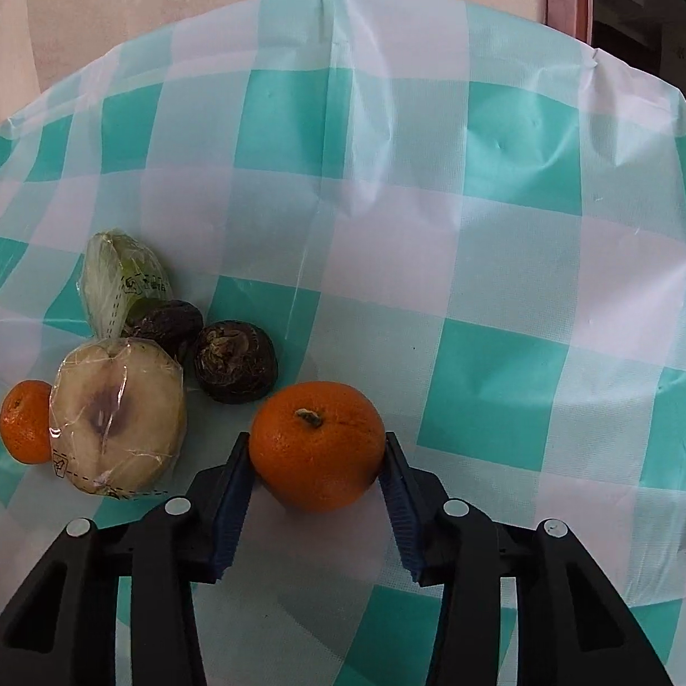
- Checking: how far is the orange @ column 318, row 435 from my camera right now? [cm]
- Its depth is about 9.6 cm.
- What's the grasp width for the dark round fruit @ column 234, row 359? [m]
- Close to 0.035 m.
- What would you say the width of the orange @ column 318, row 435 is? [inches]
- My estimate is 1.7 in.
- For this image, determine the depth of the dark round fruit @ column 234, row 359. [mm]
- Approximately 135 mm.
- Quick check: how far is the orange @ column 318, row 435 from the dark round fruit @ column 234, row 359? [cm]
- The distance is about 5.6 cm.
